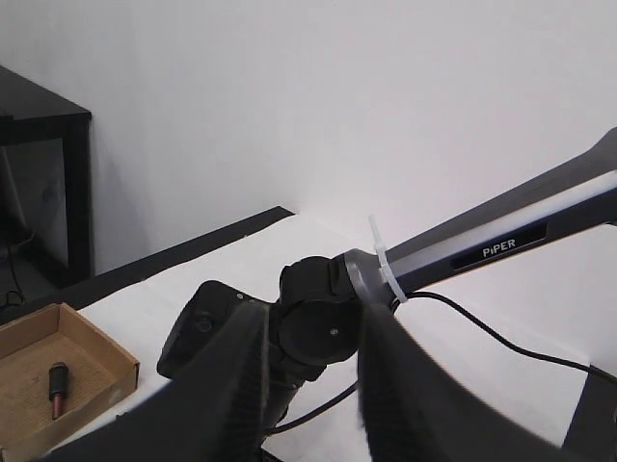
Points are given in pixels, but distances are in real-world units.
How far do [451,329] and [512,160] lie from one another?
276mm

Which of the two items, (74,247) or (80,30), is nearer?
(80,30)

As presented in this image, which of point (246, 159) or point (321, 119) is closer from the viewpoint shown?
point (321, 119)

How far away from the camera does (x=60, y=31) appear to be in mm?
1394

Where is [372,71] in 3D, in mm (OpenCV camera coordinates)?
(109, -239, 819)

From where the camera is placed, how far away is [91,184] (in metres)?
1.534

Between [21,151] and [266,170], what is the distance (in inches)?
46.18

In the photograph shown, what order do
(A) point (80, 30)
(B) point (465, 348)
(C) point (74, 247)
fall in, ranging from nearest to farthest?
(B) point (465, 348) → (A) point (80, 30) → (C) point (74, 247)

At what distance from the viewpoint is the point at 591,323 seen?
2.332 feet

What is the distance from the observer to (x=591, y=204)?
27.7 cm

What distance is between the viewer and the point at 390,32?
30.67 inches

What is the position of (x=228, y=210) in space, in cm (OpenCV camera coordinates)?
(-19.6, 0.0, 116.0)

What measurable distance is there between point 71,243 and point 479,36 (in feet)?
4.634

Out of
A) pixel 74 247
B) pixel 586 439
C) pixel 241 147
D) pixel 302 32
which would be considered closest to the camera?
pixel 586 439

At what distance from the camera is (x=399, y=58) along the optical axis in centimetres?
78.4

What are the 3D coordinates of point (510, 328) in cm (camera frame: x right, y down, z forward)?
(32.4, 19.1, 77.3)

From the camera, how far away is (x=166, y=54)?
1.133 meters

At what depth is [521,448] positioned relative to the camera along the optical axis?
2.45 inches

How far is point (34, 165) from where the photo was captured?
170.2 cm

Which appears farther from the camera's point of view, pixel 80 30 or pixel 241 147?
pixel 80 30

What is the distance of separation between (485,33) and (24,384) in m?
0.746

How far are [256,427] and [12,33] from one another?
1874 millimetres

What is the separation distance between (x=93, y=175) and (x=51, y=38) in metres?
0.421
